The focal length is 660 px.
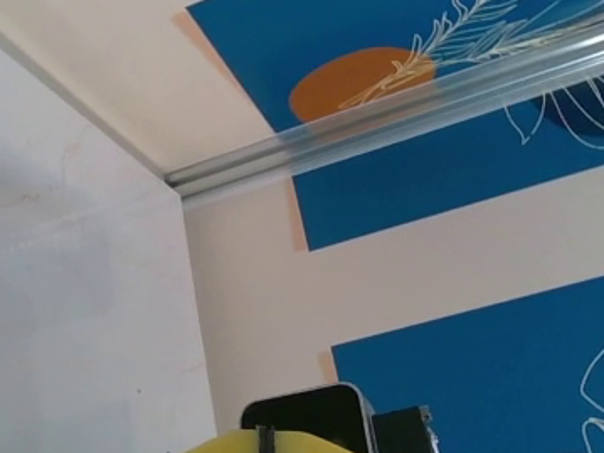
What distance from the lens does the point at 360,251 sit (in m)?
0.75

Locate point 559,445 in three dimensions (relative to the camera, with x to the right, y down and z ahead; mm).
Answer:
(242, 206, 639)

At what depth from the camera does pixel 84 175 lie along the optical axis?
0.56m

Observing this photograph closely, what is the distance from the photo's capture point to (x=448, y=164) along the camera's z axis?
0.76 m

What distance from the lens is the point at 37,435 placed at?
1.316 ft

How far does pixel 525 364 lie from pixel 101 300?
16.37 inches

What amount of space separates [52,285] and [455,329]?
16.32 inches

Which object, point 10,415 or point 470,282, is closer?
point 10,415

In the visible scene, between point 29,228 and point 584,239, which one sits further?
point 584,239

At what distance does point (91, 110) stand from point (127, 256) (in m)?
0.15

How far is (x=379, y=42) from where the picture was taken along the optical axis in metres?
0.66

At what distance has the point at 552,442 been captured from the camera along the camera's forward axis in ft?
2.10

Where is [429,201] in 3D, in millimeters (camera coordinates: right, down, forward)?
(142, -28, 750)

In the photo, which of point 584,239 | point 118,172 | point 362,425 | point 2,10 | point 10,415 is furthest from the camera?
point 584,239

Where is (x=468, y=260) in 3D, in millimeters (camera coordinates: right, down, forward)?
(176, 36, 717)

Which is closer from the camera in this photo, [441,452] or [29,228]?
[29,228]

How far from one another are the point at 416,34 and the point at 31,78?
14.56 inches

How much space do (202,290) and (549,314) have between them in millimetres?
374

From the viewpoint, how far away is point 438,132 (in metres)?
0.77

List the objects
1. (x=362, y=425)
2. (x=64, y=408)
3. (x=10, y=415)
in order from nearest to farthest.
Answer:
(x=362, y=425) < (x=10, y=415) < (x=64, y=408)

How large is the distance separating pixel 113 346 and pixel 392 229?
1.154 ft

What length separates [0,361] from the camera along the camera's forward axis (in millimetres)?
388

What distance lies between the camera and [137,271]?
60.5cm
